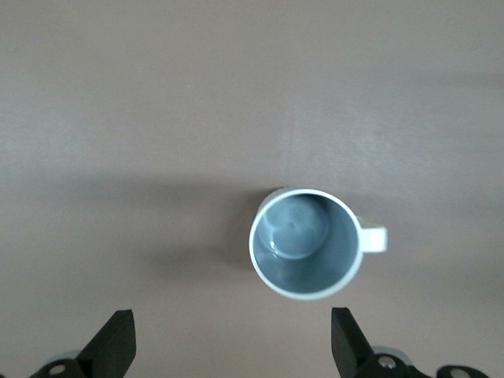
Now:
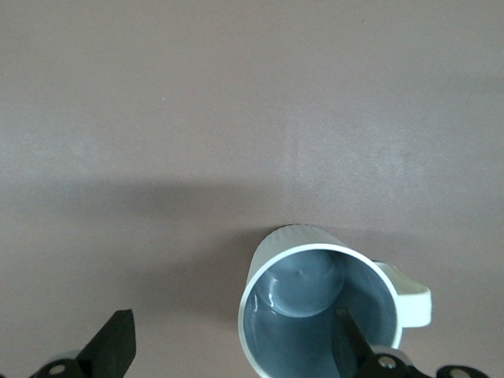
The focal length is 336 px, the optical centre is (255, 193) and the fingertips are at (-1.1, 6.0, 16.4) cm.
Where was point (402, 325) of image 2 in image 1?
[362, 250]
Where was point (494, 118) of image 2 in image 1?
[447, 106]
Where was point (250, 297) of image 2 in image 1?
[255, 238]
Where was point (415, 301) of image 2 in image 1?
[374, 233]
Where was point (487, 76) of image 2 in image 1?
[443, 73]
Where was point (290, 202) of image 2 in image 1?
[287, 169]
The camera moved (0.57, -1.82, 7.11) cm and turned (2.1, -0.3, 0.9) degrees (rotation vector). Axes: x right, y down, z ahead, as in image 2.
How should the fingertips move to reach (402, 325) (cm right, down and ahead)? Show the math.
Match in image 1: (362, 250)
Lens distortion: small
Without the rotation = (362, 250) rotated by (-2.1, 0.3, -0.9) degrees = (366, 261)
Parallax in y = 261 - 325 = -64 px
Pixels from centre = 261 - 193 = 68 px
Depth = (focal length * move down - pixels from centre * move ahead) / parallax = (336 * (-1.82) - 68 * 7.11) / (-64) = (-611.52 - 483.48) / (-64) = -1095 / (-64) = 17.1 cm
Right of the camera = (x - centre x) * depth / focal length = (402 - 255) * 17.1 / 336 = 7.5 cm
Down from the camera = (y - centre y) * depth / focal length = (325 - 193) * 17.1 / 336 = 6.7 cm
Offset = (right, down, depth) - fingertips = (7.5, 6.7, 17.1) - (-1.1, 6.0, 16.4) = (8.6, 0.7, 0.7) cm
Between the fingers? no
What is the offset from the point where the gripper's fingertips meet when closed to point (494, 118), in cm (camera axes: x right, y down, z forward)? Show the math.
Match in image 1: (447, 106)
Lens distortion: small
Without the rotation = (447, 106) rotated by (-2.1, 0.3, -0.9) degrees = (446, 116)
Parallax in x = 446 - 494 = -48 px
Pixels from centre = 446 - 255 = 191 px
Depth = (focal length * move right - pixels from centre * move ahead) / parallax = (336 * 0.57 - 191 * 7.11) / (-48) = (191.52 - 1358.01) / (-48) = -1166.49 / (-48) = 24.3 cm
Right of the camera: about 17.5 cm
Down from the camera: about -5.5 cm
Offset = (right, down, depth) - fingertips = (17.5, -5.5, 24.3) - (-1.1, 6.0, 16.4) = (18.6, -11.5, 7.9) cm
Between the fingers? no
